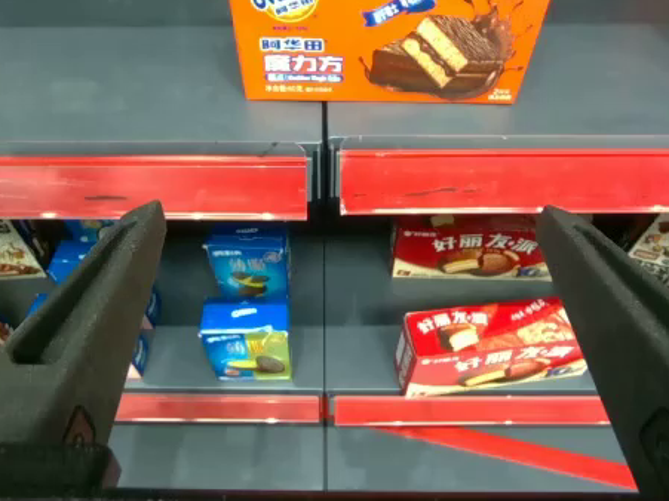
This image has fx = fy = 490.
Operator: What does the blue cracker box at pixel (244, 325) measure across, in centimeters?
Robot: 9.4 centimeters
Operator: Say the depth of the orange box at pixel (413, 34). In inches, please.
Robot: 11.2 inches
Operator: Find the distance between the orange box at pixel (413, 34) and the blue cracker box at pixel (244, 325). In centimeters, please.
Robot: 36.0 centimeters
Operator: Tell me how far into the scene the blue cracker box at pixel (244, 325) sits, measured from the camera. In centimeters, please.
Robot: 53.5 centimeters
